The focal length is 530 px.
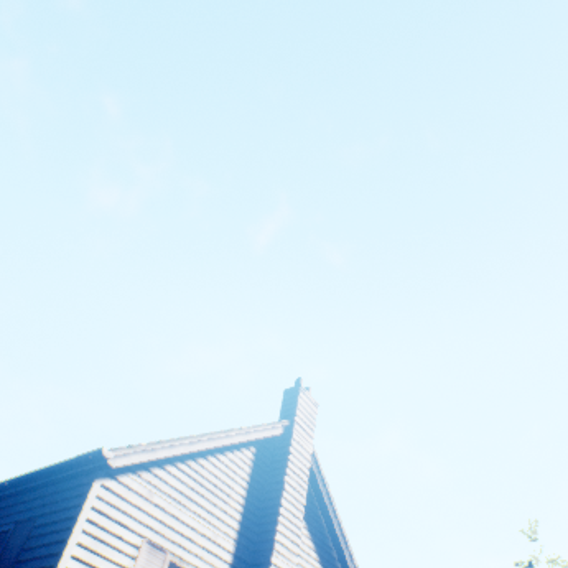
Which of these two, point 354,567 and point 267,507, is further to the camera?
point 354,567

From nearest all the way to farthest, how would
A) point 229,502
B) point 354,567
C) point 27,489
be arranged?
point 27,489 < point 229,502 < point 354,567

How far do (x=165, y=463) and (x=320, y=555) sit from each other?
6.14 metres

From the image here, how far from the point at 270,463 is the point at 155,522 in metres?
4.36

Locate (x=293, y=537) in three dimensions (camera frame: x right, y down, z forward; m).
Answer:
(0.24, 6.53, 12.19)

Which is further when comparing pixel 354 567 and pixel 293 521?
pixel 354 567

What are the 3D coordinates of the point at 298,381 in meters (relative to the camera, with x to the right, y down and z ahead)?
(0.47, 3.29, 15.80)

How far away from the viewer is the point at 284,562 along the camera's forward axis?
11.5m

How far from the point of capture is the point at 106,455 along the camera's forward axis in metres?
8.97

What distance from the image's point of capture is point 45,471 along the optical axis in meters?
9.71

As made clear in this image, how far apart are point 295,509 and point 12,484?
21.3ft

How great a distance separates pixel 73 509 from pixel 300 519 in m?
5.99

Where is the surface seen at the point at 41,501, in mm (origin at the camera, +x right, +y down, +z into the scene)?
(-4689, 4393, 9815)

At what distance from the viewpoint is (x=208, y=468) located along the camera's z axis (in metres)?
11.6

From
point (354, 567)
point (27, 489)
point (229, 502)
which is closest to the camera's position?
point (27, 489)

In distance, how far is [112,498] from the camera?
30.6 ft

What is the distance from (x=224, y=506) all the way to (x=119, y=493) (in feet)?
9.73

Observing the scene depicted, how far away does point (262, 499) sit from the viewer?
41.8 feet

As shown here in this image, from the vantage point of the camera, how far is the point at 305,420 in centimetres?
1478

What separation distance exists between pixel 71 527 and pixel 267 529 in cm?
505

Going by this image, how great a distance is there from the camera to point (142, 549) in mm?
9298

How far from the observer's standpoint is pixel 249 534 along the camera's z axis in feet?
38.8
